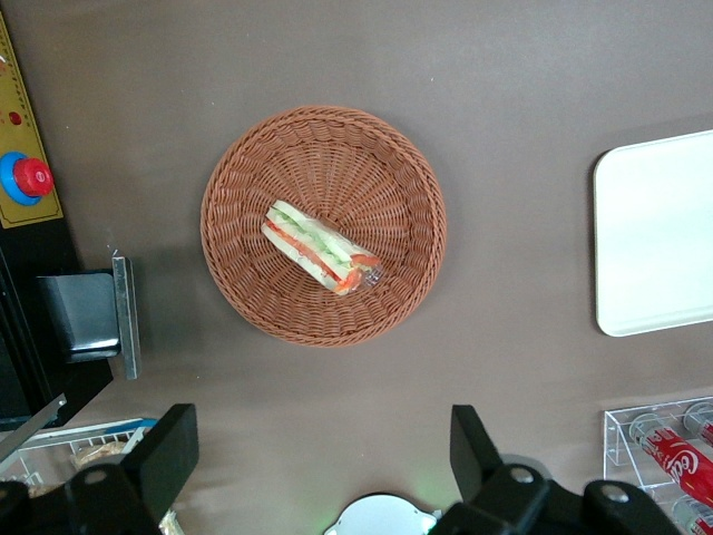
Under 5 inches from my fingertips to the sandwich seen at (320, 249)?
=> No
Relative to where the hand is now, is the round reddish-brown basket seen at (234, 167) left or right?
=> Confirmed: left.
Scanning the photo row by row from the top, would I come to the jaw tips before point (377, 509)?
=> Yes.
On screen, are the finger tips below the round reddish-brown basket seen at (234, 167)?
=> Yes.
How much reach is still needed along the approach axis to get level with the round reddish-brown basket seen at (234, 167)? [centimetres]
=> It's 35.8 centimetres.
